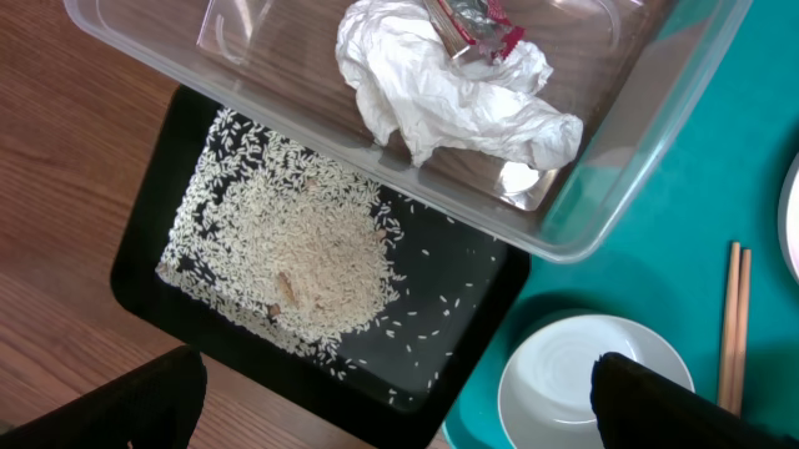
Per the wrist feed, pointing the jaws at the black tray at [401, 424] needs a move down.
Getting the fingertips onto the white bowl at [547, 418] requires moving 11.3 cm right, 19.8 cm down and 14.3 cm forward.
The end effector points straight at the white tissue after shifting 3.9 cm right and 3.0 cm up.
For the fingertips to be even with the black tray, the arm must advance 15.0 cm.
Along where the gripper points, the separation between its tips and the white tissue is 17.7 cm.
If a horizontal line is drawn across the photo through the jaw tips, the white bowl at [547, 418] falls below it.
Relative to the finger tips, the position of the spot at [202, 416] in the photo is lower.
